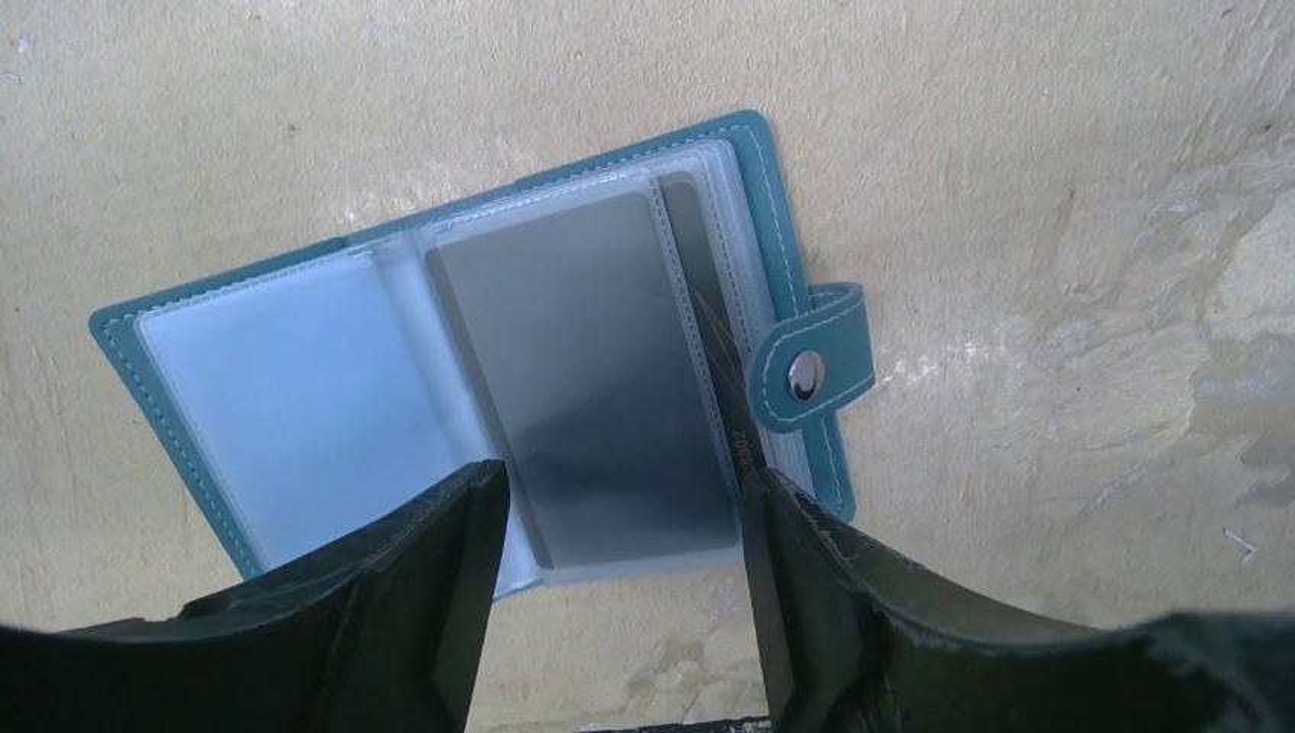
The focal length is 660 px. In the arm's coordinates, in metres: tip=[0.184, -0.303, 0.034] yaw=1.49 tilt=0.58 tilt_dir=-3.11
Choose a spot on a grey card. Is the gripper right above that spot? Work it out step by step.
Grey card: at (588, 367)
Where the gripper would land: (631, 450)
Error right in the image ≈ -0.010 m
Error up in the image ≈ 0.020 m
Image right, in the arm's axes = (cos(yaw), sin(yaw)) = (cos(1.49), sin(1.49)) = (0.081, 0.997)
Image up, in the arm's axes = (-sin(yaw), cos(yaw)) = (-0.997, 0.081)
Move = error right · image right + error up · image up = -0.010 · (0.081, 0.997) + 0.020 · (-0.997, 0.081) = (-0.021, -0.008) m
Goal = tip + move = (0.184, -0.303) + (-0.021, -0.008) = (0.163, -0.311) m
Distance to move = √((-0.021)² + (-0.008)²) = 0.022 m
Lined up (within 0.02 m)? 0.022 ≥ 0.02, so no
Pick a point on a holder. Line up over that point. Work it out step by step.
Holder: at (306, 382)
Where the gripper would land: (631, 450)
Error right in the image ≈ -0.081 m
Error up in the image ≈ 0.014 m
Image right, in the arm's axes = (cos(yaw), sin(yaw)) = (cos(1.49), sin(1.49)) = (0.081, 0.997)
Image up, in the arm's axes = (-sin(yaw), cos(yaw)) = (-0.997, 0.081)
Move = error right · image right + error up · image up = -0.081 · (0.081, 0.997) + 0.014 · (-0.997, 0.081) = (-0.021, -0.080) m
Goal = tip + move = (0.184, -0.303) + (-0.021, -0.080) = (0.163, -0.383) m
Distance to move = √((-0.021)² + (-0.080)²) = 0.083 m
Lined up already (within 0.02 m)? 0.083 ≥ 0.02, so no
